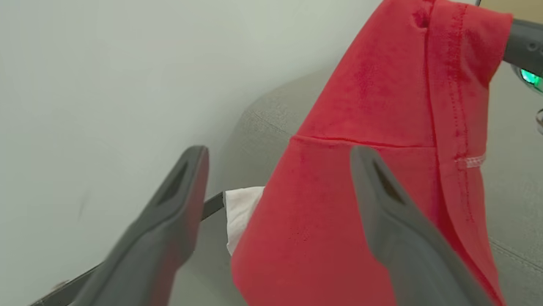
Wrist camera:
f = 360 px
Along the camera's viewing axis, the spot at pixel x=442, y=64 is 17.0 cm out.
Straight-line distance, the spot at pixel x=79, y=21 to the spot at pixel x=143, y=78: 12.2 cm.
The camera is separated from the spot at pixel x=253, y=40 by 65.6 cm.
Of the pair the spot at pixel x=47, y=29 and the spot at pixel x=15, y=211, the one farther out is the spot at pixel x=15, y=211.
